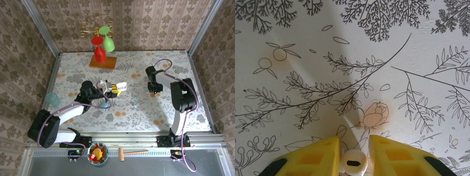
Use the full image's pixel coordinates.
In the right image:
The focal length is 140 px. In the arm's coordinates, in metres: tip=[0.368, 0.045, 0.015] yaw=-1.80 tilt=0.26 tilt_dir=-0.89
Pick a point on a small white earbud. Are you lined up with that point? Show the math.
Small white earbud: at (353, 163)
Where the gripper would land: (354, 139)
Error right in the image ≈ -0.002 m
Error up in the image ≈ -0.012 m
Image right, in the arm's axes = (cos(yaw), sin(yaw)) = (cos(-1.80), sin(-1.80)) = (-0.227, -0.974)
Image up, in the arm's axes = (-sin(yaw), cos(yaw)) = (0.974, -0.227)
Move = error right · image right + error up · image up = -0.002 · (-0.227, -0.974) + (-0.012) · (0.974, -0.227) = (-0.011, 0.005) m
Target = tip + move = (0.368, 0.045) + (-0.011, 0.005) = (0.357, 0.050) m
Distance to move = √((-0.011)² + 0.005²) = 0.012 m
Lined up (within 0.02 m)? 0.012 < 0.02, so yes
